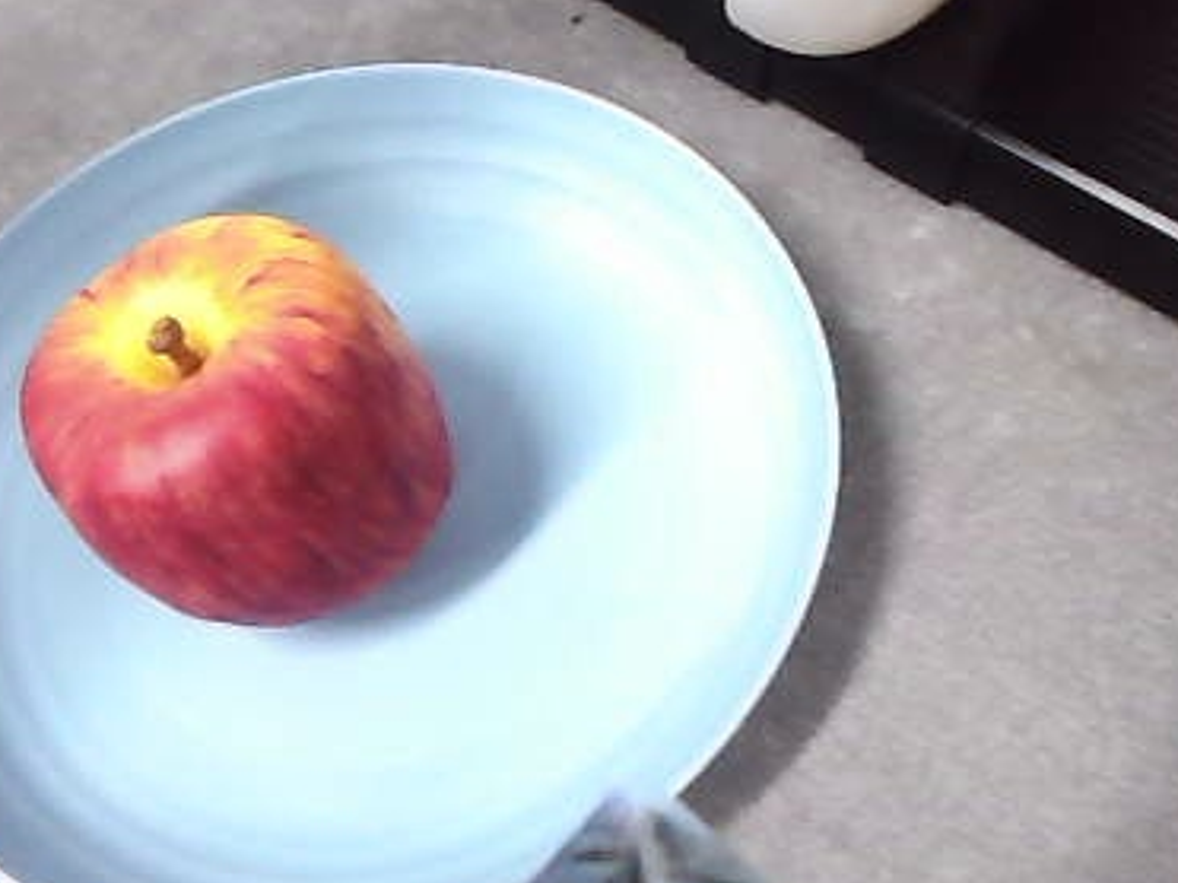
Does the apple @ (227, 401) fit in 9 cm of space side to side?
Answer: yes
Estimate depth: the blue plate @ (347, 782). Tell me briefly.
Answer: 27.7 cm, roughly.
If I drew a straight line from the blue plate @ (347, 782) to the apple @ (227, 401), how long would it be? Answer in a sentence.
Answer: That's roughly 8.0 cm.
